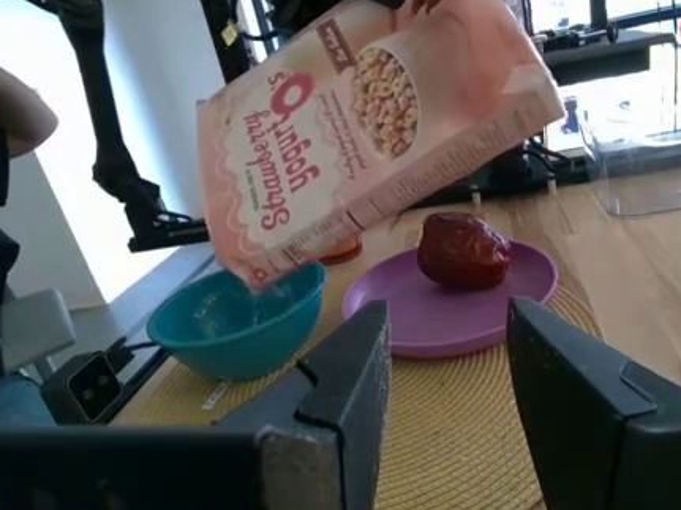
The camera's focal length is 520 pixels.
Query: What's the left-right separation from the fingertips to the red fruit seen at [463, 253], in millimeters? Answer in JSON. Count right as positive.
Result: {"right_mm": 43}
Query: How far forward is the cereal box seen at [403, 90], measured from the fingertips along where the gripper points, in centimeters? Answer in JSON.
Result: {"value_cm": 28.4}
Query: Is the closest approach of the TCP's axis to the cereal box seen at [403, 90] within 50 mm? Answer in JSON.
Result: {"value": true}
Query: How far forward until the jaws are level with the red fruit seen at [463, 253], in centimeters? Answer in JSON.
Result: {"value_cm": 32.9}
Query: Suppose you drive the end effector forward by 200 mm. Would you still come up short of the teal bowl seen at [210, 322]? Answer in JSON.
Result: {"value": true}
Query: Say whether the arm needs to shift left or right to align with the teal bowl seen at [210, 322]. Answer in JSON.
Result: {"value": "left"}
